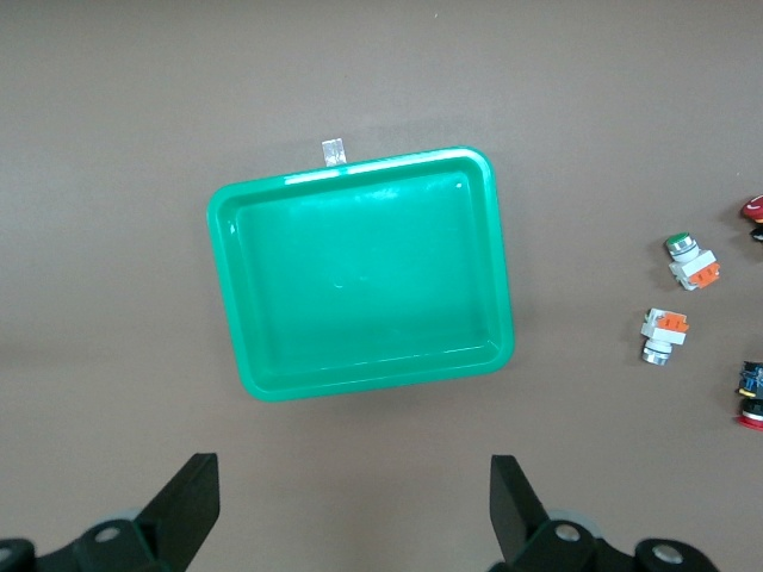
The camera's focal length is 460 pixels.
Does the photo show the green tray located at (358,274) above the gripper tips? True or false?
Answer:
True
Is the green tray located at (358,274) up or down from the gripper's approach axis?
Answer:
Up
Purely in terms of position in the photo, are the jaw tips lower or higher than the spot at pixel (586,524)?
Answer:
Higher
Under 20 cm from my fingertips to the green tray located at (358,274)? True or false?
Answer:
False
